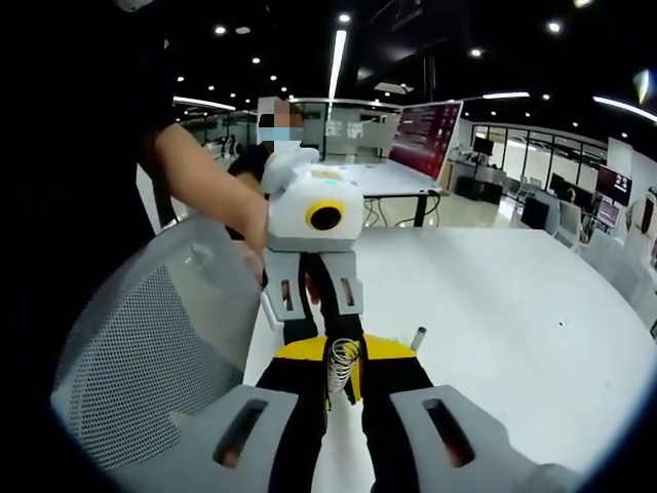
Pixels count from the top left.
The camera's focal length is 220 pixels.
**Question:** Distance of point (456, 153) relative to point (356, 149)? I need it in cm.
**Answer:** About 261.2cm, straight-line.

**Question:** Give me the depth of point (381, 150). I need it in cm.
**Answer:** Maybe 536.5cm.

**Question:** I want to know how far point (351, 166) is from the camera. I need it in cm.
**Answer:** It's about 73.3cm away.

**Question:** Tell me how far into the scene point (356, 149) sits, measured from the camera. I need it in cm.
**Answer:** Somewhere near 540.5cm.

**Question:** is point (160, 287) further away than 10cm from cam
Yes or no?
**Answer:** yes

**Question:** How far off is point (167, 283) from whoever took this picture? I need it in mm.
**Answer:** That's 196mm.

